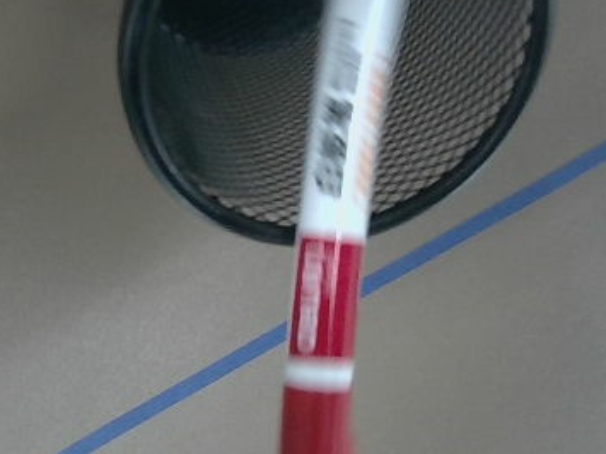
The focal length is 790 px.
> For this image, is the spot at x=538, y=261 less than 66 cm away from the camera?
Yep
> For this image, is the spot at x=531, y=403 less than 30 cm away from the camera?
Nope
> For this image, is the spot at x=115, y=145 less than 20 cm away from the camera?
Nope
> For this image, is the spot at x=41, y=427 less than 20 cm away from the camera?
Nope
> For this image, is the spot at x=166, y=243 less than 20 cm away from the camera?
Nope
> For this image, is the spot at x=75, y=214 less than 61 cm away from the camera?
Yep
